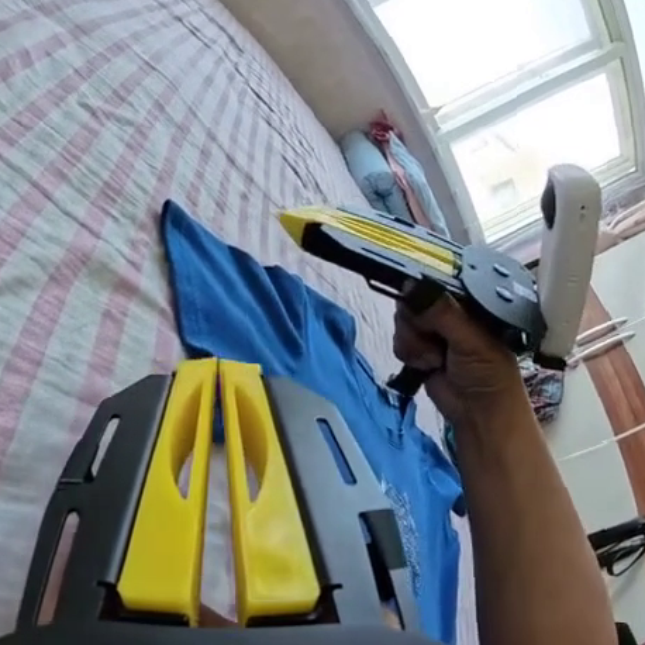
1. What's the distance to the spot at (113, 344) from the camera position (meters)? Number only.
0.200
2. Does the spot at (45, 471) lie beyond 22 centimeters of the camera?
nope
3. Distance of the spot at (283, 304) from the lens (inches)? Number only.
16.8
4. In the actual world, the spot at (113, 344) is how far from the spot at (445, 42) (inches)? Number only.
99.3
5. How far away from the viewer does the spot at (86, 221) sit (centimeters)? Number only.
21.8
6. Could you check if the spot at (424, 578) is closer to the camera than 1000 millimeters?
yep
